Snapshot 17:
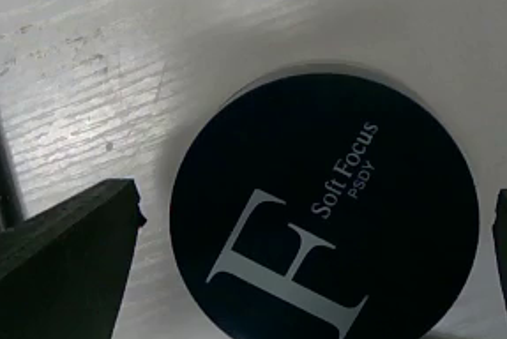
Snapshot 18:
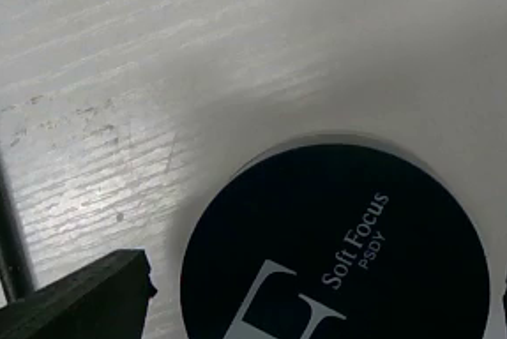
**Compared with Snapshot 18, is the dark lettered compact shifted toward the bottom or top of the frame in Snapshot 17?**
top

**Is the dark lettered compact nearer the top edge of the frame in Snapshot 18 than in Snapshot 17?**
no

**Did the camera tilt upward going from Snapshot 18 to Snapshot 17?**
no

